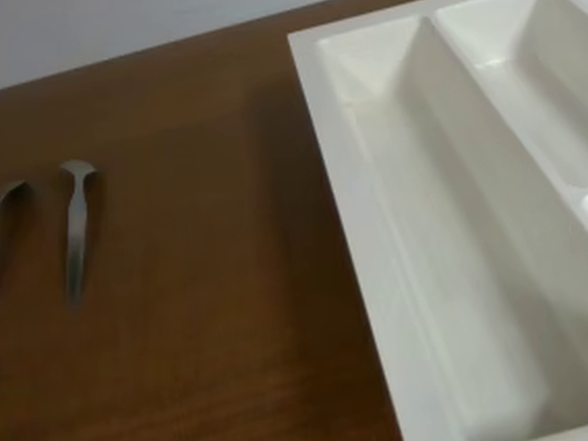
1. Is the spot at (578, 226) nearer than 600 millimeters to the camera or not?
Yes
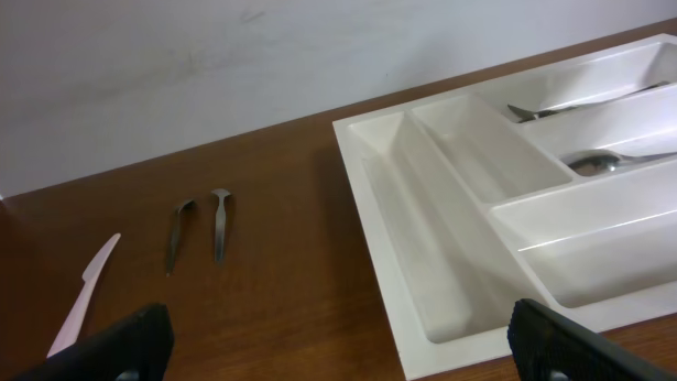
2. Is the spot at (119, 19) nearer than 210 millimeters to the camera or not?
No
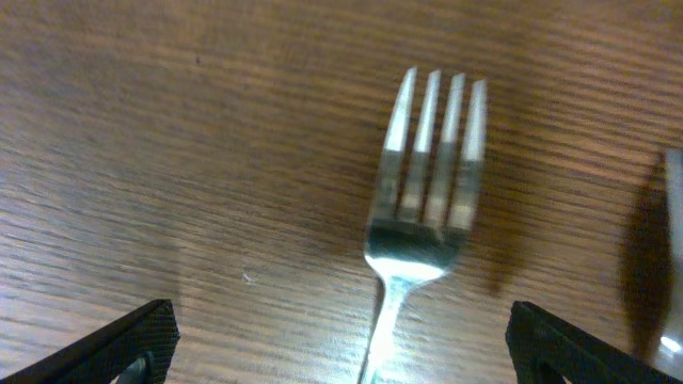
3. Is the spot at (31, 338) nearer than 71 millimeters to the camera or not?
No
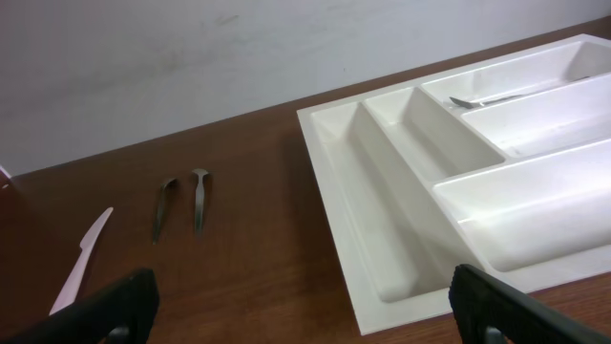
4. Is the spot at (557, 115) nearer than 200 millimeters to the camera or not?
No
